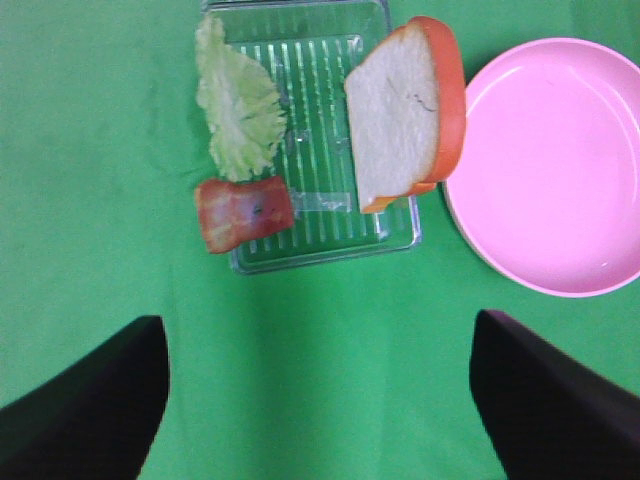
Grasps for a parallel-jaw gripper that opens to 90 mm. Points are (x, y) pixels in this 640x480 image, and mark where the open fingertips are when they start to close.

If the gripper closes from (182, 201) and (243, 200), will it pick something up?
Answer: Yes

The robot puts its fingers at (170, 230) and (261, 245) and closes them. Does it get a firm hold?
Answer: Yes

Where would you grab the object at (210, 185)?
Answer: [[183, 218], [248, 214]]

